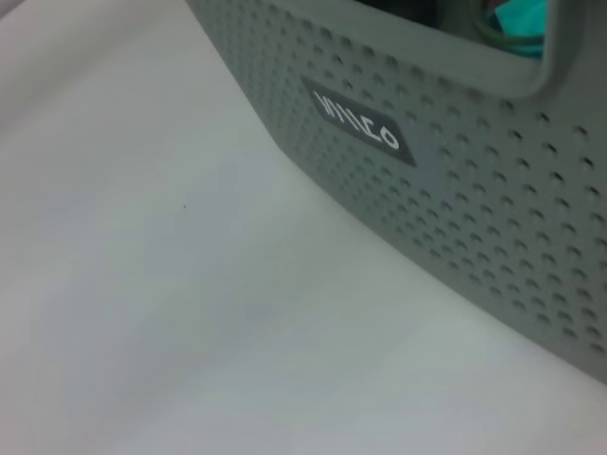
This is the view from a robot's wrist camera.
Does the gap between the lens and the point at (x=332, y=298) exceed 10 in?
Yes.
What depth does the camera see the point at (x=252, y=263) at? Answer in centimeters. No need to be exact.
The camera is 40 cm from the point at (x=252, y=263).
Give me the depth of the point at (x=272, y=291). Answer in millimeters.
I'd say 387 mm.
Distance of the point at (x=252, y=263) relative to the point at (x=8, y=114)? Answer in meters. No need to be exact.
I get 0.30 m.
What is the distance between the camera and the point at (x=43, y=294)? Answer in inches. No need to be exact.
Approximately 18 in.
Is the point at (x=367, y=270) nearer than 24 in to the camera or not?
Yes.
